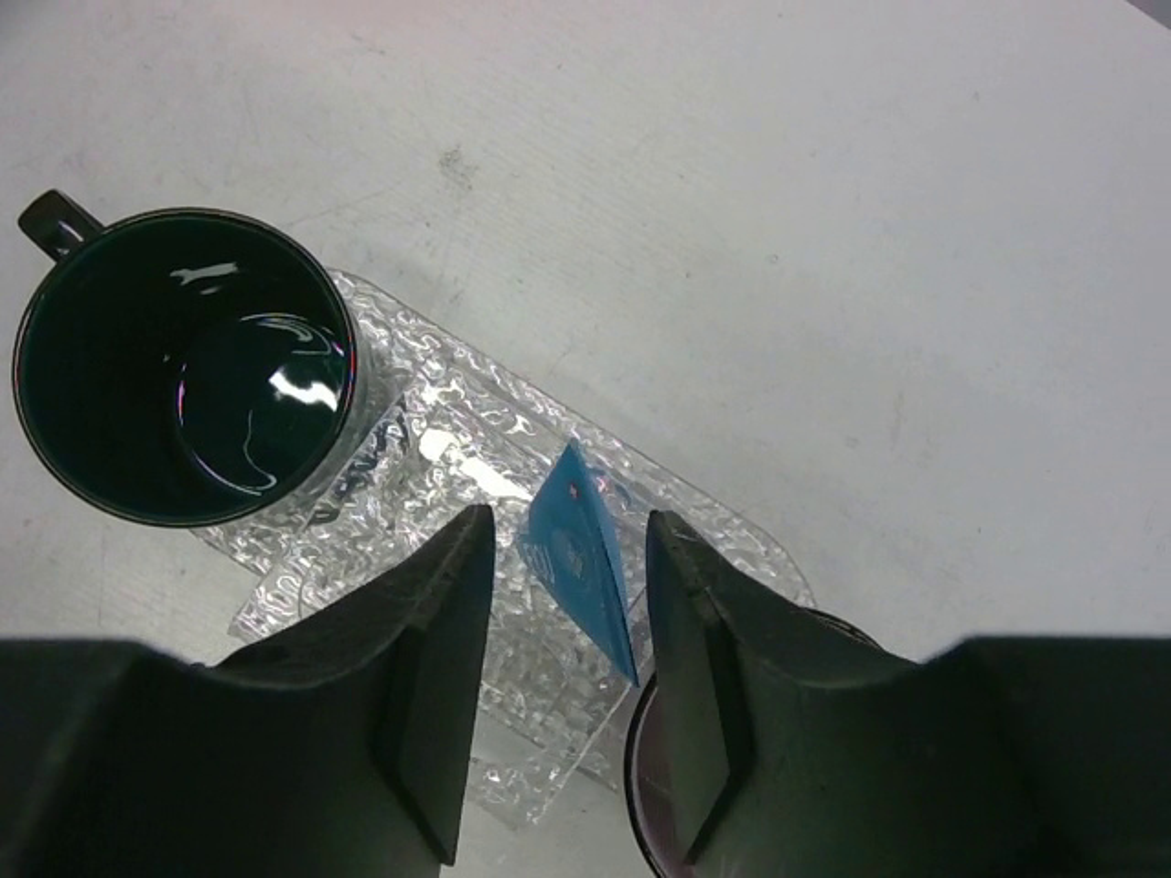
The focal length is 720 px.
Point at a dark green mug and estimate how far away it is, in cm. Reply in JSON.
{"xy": [189, 357], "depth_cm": 26.1}
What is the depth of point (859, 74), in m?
0.327
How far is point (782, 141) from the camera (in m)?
0.319
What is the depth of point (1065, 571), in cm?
30.8
